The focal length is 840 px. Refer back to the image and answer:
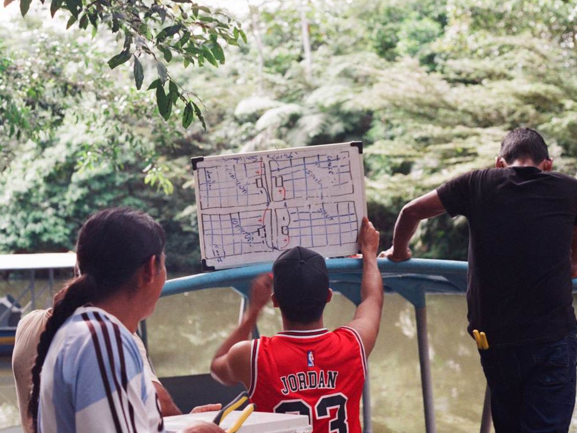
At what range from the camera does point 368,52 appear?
24059 mm

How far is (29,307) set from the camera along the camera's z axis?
1433 centimetres

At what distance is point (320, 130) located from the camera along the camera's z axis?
934 inches

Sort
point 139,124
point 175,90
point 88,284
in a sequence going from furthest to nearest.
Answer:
point 139,124, point 175,90, point 88,284

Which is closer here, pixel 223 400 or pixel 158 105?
pixel 158 105

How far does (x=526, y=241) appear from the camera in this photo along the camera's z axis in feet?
10.2

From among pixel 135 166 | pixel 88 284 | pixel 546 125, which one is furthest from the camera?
pixel 135 166

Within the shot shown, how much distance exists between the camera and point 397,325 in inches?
561

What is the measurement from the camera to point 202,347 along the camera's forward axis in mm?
12792

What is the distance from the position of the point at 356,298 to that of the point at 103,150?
319 inches

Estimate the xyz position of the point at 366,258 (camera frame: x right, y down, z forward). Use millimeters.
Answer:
(296, 161, 3184)

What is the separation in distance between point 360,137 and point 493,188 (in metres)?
21.6

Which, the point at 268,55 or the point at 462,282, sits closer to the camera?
the point at 462,282

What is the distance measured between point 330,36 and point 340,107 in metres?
4.73

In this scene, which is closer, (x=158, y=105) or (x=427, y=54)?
(x=158, y=105)

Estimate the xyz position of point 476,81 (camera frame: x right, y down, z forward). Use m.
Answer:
(5.15, -3.69, 22.94)

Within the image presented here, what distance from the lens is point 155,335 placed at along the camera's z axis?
46.1 feet

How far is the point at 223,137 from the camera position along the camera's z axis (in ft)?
86.6

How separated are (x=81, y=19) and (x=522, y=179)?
1861 mm

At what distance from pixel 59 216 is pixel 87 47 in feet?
48.0

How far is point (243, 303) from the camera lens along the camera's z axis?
4.67 m

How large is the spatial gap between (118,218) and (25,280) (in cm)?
2464

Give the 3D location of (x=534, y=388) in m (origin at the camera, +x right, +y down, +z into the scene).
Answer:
(0.91, 0.63, 3.10)
